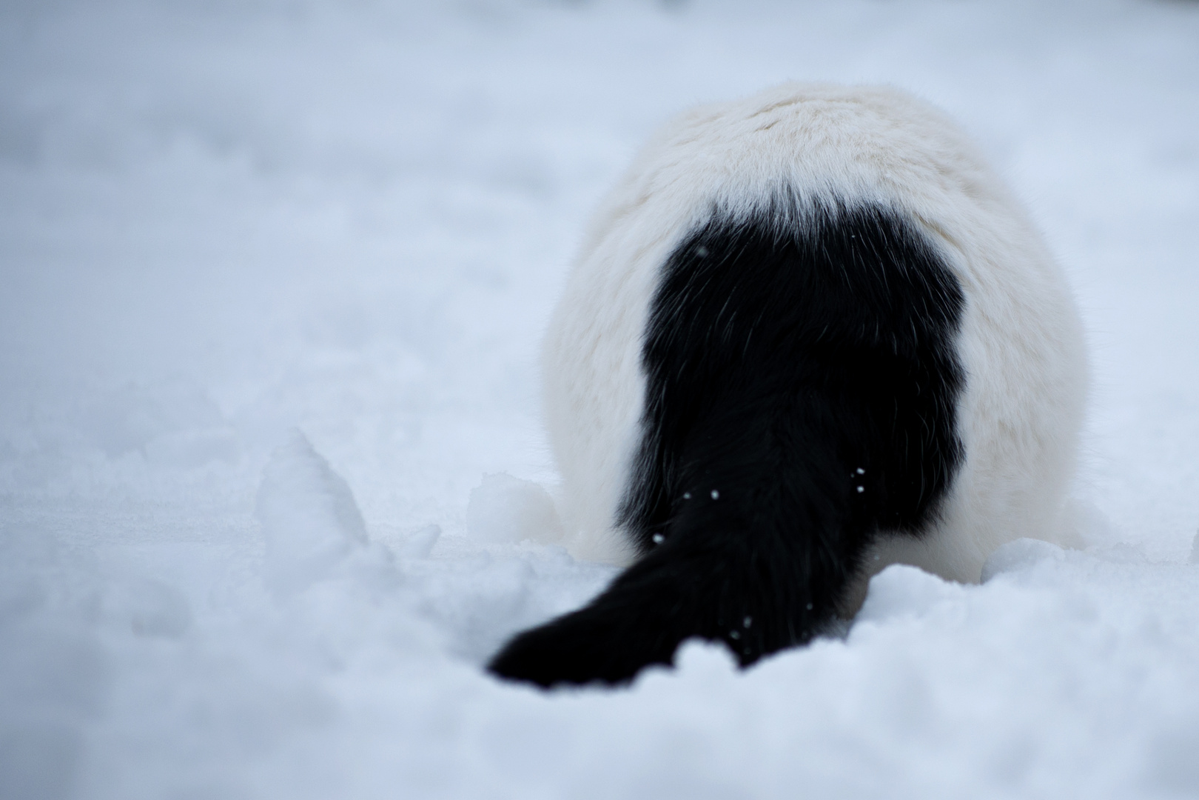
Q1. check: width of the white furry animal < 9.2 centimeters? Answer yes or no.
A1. no

